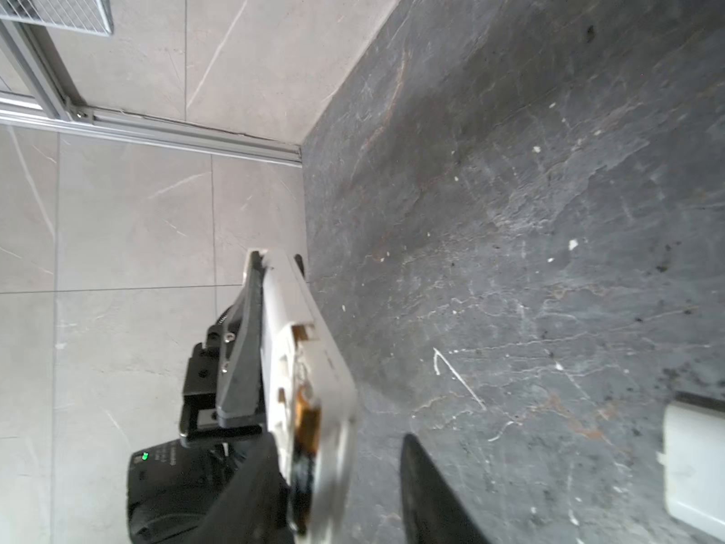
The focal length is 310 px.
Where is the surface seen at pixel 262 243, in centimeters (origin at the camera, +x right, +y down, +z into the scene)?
(-22.7, -5.9, 66.2)

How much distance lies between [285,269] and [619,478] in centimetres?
22.8

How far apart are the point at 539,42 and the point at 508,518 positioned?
33.8cm

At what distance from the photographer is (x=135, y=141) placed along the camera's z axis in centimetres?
55.5

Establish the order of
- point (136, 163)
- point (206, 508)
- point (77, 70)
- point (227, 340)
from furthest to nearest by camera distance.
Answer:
point (136, 163)
point (77, 70)
point (206, 508)
point (227, 340)

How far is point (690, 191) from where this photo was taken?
16.7cm

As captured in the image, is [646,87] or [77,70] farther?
[77,70]

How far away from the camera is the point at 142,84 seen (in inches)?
18.59

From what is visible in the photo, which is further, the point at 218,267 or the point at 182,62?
the point at 218,267

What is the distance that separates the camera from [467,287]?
0.929ft

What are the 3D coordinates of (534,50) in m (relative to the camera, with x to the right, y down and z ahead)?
(0.123, -0.150, 0.230)

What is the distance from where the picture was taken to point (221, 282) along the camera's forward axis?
610mm

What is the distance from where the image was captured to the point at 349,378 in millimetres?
76

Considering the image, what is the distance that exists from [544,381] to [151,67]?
61.9 cm

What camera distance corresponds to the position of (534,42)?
0.230 metres

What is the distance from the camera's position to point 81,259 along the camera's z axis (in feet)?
1.628

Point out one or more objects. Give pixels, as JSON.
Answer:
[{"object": "small white squarish cover", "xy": [722, 470]}]

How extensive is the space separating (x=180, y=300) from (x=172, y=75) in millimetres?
365
